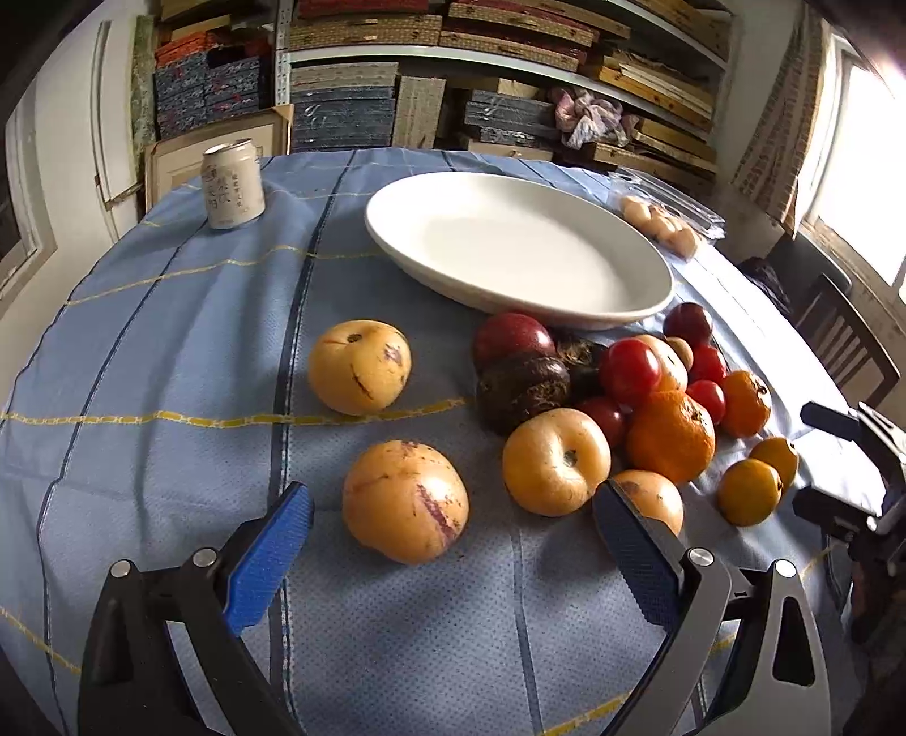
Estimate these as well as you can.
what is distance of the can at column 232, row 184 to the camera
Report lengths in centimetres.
24.2

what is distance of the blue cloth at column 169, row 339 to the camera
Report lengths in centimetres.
17.4

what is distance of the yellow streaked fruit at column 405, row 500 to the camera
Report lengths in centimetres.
10.2

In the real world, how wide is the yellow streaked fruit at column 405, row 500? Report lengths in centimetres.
4.3

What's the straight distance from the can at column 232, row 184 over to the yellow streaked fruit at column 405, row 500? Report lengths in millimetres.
333

